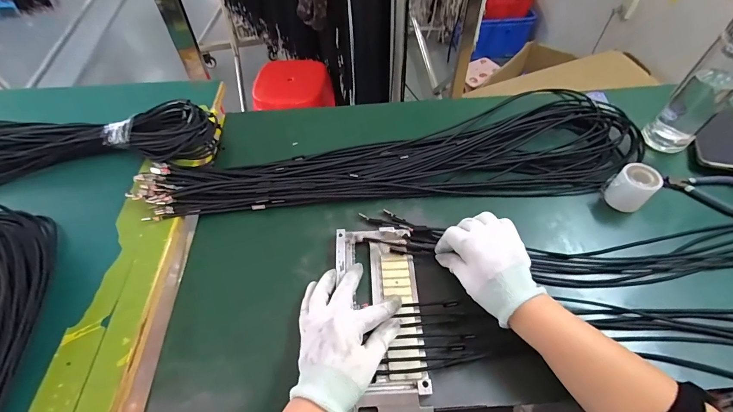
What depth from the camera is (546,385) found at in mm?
350

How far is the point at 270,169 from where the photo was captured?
1.745 feet

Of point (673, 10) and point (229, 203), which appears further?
point (673, 10)

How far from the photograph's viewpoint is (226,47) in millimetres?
1913

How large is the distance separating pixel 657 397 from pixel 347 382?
26.9 centimetres

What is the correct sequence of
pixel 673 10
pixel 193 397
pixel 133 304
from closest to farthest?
pixel 193 397 < pixel 133 304 < pixel 673 10

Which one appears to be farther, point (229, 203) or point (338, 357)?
point (229, 203)

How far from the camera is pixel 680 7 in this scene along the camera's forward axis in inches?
41.99

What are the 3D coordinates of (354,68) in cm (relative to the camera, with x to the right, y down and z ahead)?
(-3.8, -43.1, 107.9)

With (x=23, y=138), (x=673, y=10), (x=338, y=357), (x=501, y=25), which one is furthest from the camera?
(x=501, y=25)

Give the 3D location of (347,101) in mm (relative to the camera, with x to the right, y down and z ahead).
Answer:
(-69, -378, 1247)

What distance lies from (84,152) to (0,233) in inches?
8.14

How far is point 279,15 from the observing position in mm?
1384

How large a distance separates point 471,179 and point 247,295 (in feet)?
1.169

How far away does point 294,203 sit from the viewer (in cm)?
51.3

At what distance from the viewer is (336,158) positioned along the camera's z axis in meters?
0.550

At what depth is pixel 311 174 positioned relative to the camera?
0.522m

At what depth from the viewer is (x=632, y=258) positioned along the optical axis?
447 millimetres

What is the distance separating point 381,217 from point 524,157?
0.817 ft

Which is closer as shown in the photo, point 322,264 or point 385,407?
point 385,407

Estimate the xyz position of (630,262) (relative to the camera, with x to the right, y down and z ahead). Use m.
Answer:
(0.340, 0.073, 0.446)

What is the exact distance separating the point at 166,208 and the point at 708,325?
0.698 m

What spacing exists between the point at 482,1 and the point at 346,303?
3.196 ft
